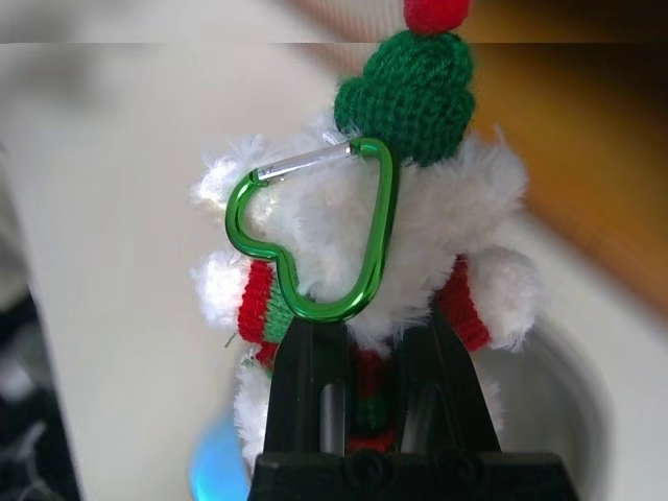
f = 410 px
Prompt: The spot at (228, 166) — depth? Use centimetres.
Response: Maybe 10.1 centimetres.

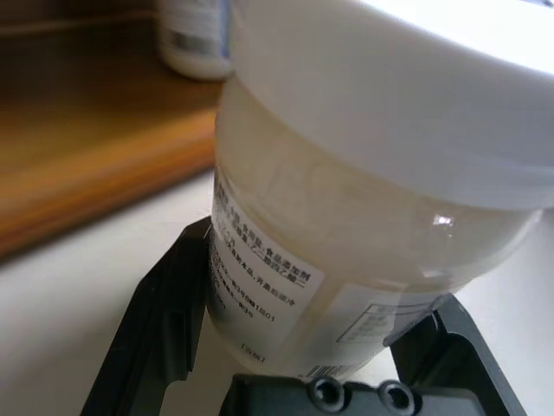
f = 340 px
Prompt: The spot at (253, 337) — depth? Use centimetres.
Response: Maybe 7.4 centimetres.

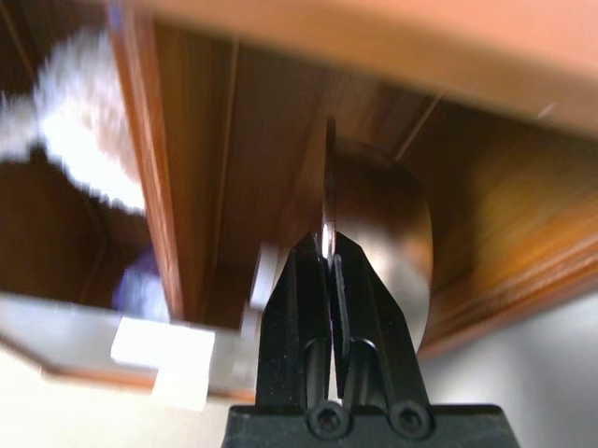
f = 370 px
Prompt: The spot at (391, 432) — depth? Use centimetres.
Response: Maybe 6.1 centimetres.

